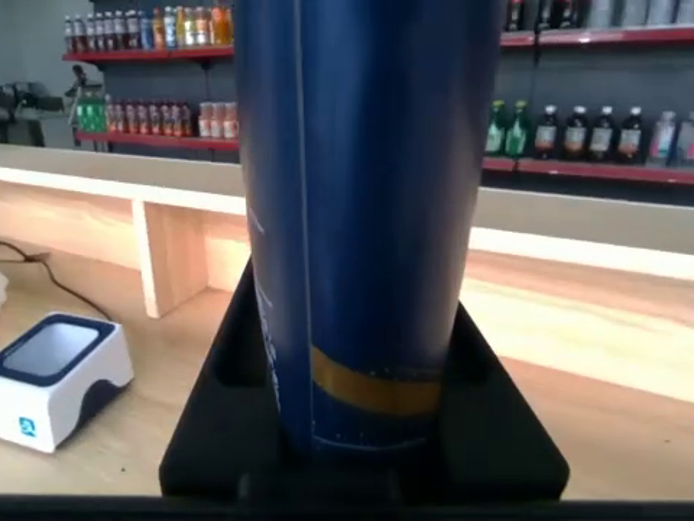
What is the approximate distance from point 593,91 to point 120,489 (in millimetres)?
1813

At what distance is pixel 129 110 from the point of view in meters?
2.178

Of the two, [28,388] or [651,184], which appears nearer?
[28,388]

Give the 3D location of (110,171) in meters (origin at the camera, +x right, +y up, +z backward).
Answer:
(-0.314, 0.118, -0.601)

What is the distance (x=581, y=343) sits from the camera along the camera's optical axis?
482 mm

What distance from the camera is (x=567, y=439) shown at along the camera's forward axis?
418mm

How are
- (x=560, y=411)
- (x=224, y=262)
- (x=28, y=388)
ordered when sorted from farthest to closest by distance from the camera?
(x=224, y=262) → (x=560, y=411) → (x=28, y=388)

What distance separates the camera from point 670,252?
1.169 feet

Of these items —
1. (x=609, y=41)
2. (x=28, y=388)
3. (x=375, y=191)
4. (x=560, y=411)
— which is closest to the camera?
(x=375, y=191)

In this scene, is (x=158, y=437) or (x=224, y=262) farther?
(x=224, y=262)

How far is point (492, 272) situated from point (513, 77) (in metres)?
1.522

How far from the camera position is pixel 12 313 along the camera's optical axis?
0.579 meters

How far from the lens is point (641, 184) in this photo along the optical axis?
1618 millimetres

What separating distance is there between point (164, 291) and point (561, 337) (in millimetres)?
456

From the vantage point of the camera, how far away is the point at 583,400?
0.464m

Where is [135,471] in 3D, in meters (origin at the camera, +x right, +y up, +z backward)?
(-0.169, -0.168, -0.363)

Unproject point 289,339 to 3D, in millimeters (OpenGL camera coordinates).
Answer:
(-8, -11, -64)

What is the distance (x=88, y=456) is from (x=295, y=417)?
395mm

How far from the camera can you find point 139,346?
52.7 cm

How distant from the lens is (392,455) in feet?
0.227

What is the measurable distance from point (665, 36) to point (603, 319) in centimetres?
142.8

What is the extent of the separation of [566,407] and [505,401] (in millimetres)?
429
